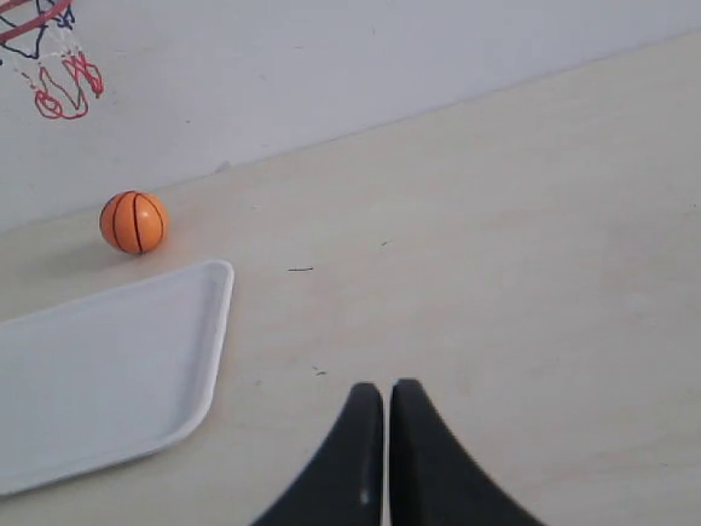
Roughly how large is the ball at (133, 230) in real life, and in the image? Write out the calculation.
True size ≈ 5.7 cm
Endpoints: (133, 191), (133, 253)
Apparent size = 253 - 191 = 62 px
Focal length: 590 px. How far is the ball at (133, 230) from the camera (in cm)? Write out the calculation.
Distance from the camera = focal length × true size / apparent size = 590 × 5.7 / 62 = 54.2 cm
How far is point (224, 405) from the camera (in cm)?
38.6
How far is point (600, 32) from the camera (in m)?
0.619
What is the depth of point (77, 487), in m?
0.367
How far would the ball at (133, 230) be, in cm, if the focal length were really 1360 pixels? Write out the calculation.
Distance from the camera = focal length × true size / apparent size = 1360 × 5.7 / 62 = 125.0 cm
